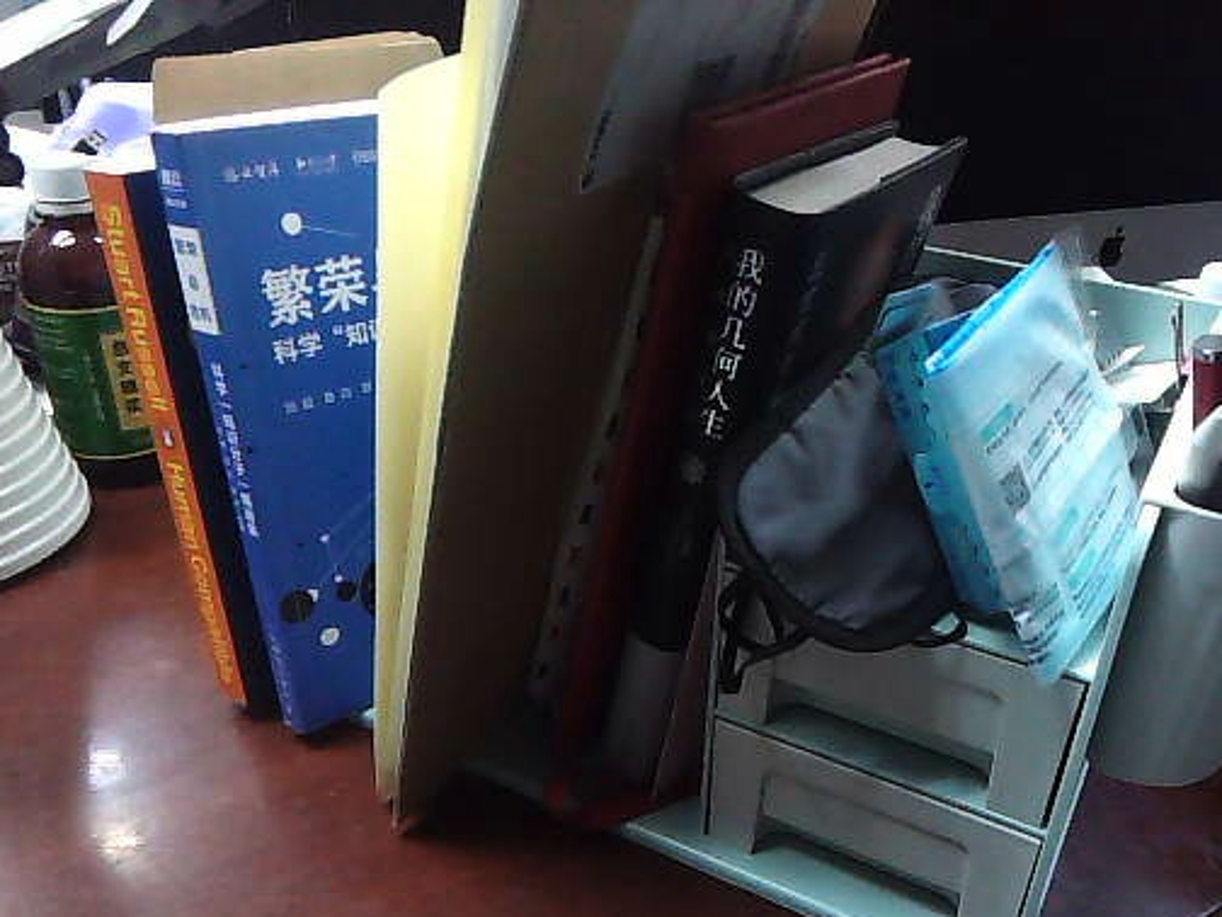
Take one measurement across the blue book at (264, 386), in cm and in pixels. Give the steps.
Real size ≈ 18.3 cm
Edges: (264, 115), (264, 622)
Size in pixels = 622 − 115 = 507 px
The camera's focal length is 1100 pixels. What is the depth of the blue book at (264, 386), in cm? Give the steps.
Depth = focal length × real size / size in pixels = 1100 × 18.3 / 507 = 39.7 cm
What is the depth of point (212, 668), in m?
0.503
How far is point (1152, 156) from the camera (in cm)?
80.1
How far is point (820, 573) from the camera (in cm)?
33.1
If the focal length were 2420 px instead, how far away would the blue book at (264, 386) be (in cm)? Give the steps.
Depth = focal length × real size / size in pixels = 2420 × 18.3 / 507 = 87.3 cm
